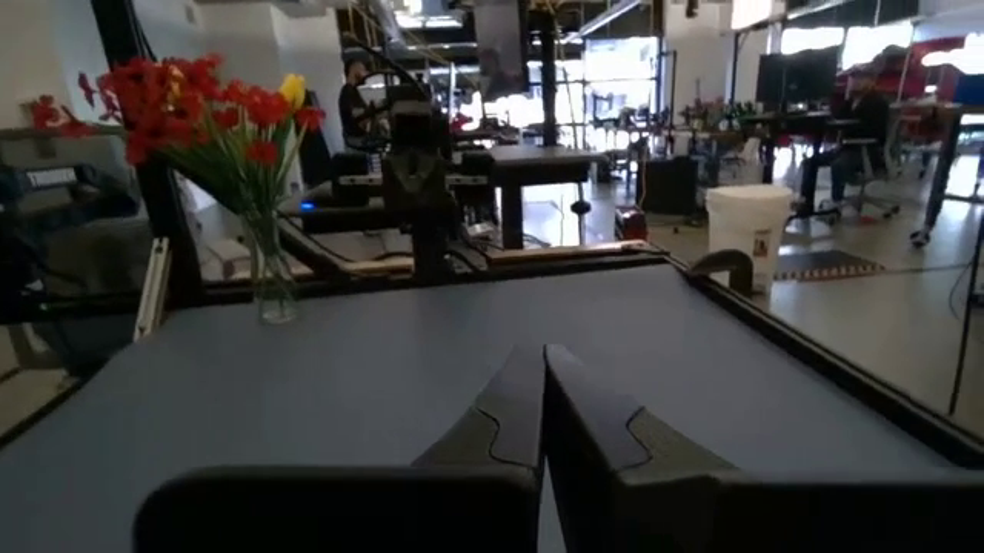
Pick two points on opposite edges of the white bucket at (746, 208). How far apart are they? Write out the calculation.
Real size ~ 40.9 cm
Edge pixels: (709, 224), (780, 242)
Size in the image = sqrt((780 - 709)**2 + (242 - 224)**2) = 73 px
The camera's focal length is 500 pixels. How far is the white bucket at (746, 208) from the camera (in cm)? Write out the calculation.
Depth = focal length * real size / size in the image = 500 * 40.9 / 73 = 280.1 cm
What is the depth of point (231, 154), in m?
0.539
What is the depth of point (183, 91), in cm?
49.3
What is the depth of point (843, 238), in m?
3.828
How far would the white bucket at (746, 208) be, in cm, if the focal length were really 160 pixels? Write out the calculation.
Depth = focal length * real size / size in the image = 160 * 40.9 / 73 = 89.6 cm
